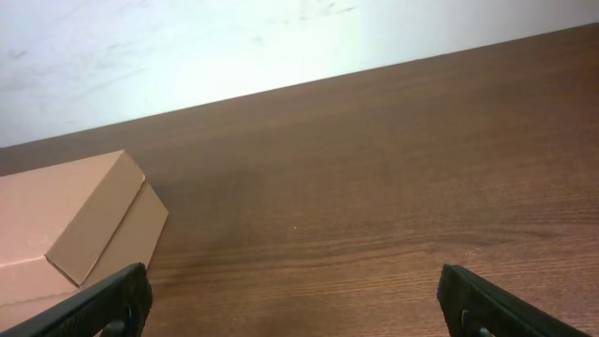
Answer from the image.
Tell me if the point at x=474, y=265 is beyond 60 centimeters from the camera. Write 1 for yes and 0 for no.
0

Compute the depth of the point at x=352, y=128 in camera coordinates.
About 43.9 centimeters from the camera.

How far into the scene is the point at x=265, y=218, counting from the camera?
Around 33.7 centimeters.

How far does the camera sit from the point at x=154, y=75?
The point at x=154, y=75 sits about 59.2 centimeters away.

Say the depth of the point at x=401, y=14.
The depth is 53.2 centimeters.

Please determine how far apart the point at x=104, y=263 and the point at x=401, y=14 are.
They're about 56.7 centimeters apart.

